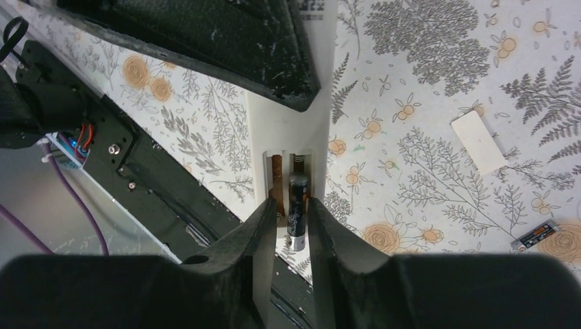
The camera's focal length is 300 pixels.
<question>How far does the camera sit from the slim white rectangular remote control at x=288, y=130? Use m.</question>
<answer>about 0.125 metres</answer>
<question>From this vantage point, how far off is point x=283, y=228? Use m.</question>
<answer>about 0.160 metres</answer>
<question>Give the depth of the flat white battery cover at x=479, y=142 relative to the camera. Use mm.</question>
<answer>about 278 millimetres</answer>
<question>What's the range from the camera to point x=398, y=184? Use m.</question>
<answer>about 0.313 metres</answer>
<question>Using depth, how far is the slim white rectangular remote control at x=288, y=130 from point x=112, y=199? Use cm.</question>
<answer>about 41.0 centimetres</answer>
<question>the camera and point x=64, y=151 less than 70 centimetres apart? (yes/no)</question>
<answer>yes</answer>
